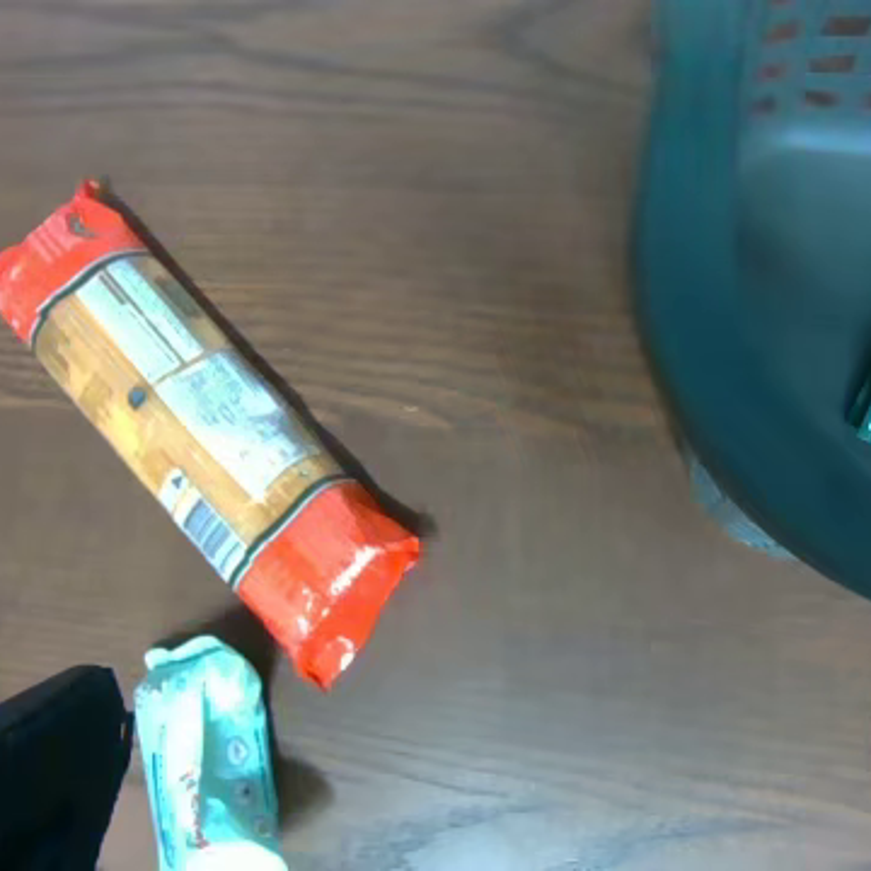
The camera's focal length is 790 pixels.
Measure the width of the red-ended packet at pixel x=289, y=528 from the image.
0.081 metres
